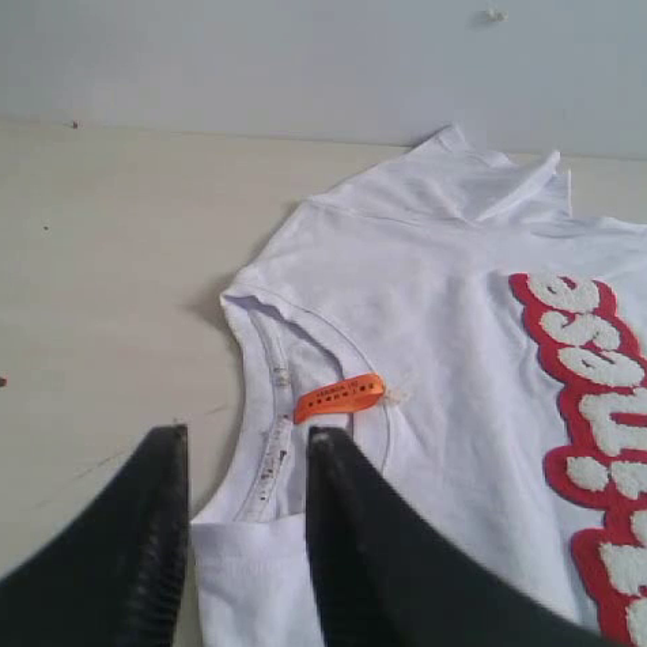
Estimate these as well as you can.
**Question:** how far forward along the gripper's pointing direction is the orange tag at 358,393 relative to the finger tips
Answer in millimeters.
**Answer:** 211mm

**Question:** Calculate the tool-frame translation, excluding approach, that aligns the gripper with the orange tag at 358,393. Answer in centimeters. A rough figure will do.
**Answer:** 6cm right, 10cm down

